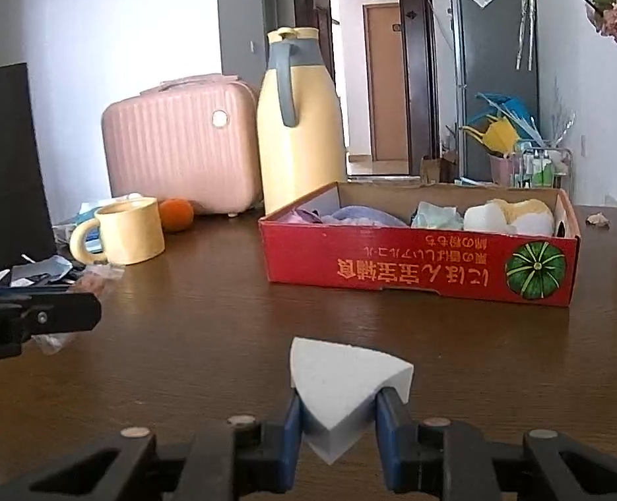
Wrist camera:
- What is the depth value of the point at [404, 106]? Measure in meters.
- Roughly 5.041 m from the viewpoint.
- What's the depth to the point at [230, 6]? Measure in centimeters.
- The camera is 301.3 cm from the point at [230, 6].
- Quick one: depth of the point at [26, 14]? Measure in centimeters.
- The camera is 321.1 cm from the point at [26, 14].
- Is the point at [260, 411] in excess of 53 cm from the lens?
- no
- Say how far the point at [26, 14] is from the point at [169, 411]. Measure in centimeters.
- Estimated: 418.9 cm.
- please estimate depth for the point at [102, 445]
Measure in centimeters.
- Close to 8.9 cm.
